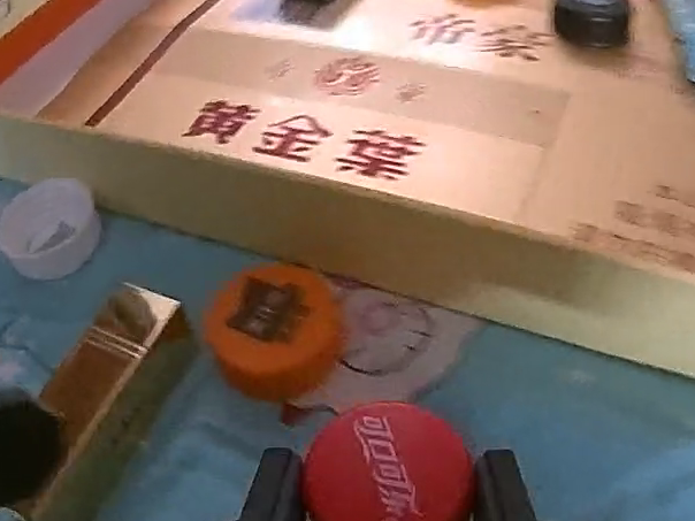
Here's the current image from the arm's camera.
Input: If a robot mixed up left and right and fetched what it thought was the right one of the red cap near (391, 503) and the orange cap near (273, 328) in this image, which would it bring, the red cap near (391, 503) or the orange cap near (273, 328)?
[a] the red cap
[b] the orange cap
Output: [b] the orange cap
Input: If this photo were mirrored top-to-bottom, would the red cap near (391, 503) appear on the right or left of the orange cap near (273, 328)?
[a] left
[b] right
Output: [b] right
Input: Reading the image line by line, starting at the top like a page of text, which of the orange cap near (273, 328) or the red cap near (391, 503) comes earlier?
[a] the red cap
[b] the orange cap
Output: [b] the orange cap
